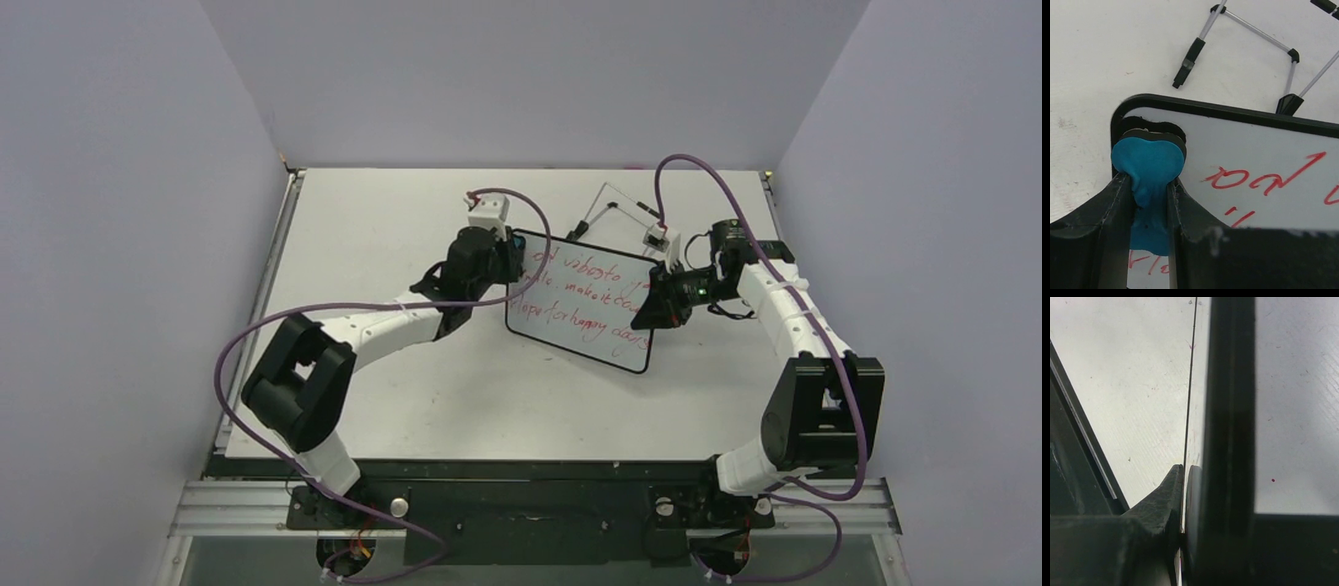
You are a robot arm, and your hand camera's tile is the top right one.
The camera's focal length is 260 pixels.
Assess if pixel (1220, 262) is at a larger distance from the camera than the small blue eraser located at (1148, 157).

No

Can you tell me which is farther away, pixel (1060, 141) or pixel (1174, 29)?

The farther one is pixel (1174, 29).

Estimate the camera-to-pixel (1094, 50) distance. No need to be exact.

Roughly 31 cm from the viewpoint.

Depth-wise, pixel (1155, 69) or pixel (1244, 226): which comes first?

That would be pixel (1244, 226).

